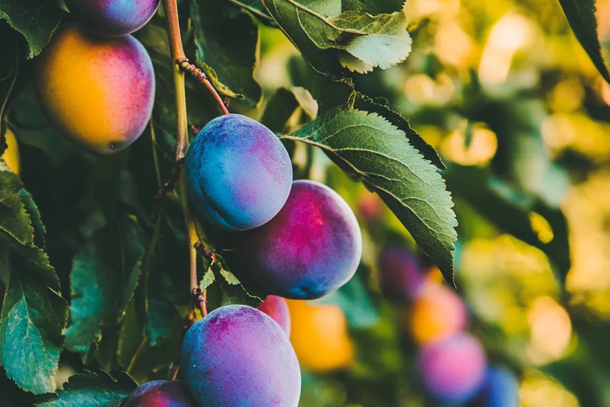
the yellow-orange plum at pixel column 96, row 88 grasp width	4.3 cm
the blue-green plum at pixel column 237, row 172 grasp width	3.8 cm
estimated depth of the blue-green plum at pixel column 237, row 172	33.0 cm
